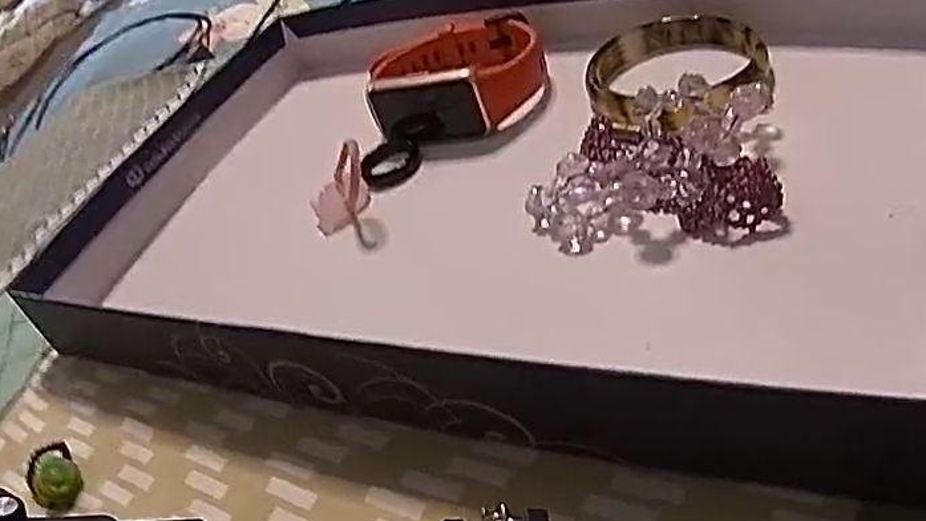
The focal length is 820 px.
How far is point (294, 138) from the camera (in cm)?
32.1
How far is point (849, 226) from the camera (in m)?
0.189
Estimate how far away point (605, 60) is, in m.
0.268
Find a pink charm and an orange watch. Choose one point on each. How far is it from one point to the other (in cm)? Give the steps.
Pink charm: at (336, 206), depth: about 26.2 cm
Orange watch: at (463, 80), depth: about 25.4 cm
Difference in the image plane: about 5.8 cm
Depth difference = 26.2 - 25.4 = 0.8 cm
Total distance = sqrt(difference in the image plane^2 + depth difference^2) = sqrt(5.8^2 + 0.8^2) = 5.9 cm
